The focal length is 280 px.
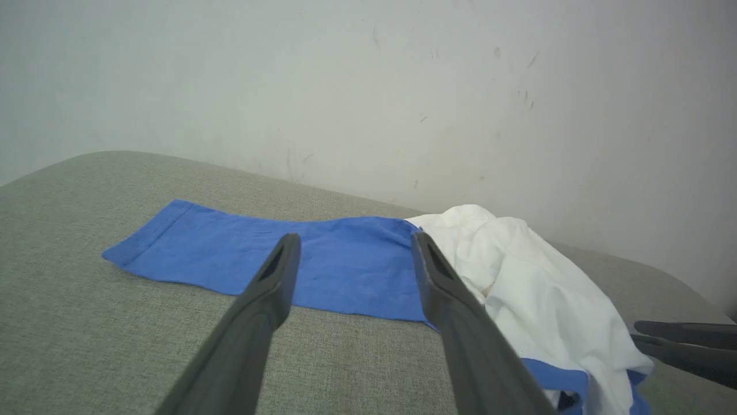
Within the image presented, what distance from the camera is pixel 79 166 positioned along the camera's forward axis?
0.366 m

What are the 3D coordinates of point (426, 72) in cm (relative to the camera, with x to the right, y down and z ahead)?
(10.7, -22.4, 48.7)

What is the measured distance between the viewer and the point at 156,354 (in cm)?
18.0

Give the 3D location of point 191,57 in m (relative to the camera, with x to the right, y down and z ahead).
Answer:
(-0.309, -0.259, 0.496)

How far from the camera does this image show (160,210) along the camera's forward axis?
30.6 cm

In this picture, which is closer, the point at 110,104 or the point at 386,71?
the point at 386,71

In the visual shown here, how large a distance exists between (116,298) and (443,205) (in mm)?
550

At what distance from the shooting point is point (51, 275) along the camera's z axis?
209 millimetres

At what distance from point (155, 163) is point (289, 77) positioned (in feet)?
0.843

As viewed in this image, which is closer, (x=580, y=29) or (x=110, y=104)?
(x=580, y=29)

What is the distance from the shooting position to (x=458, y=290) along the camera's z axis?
0.077 m

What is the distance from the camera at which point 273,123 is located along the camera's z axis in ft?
1.808

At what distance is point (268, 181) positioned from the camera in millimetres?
440

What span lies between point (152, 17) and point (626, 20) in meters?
0.785

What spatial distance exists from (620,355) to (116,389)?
1.013 ft

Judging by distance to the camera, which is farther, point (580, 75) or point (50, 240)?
point (580, 75)

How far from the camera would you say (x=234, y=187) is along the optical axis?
1.280 feet

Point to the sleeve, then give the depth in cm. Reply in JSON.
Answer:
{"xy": [243, 248], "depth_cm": 27.3}
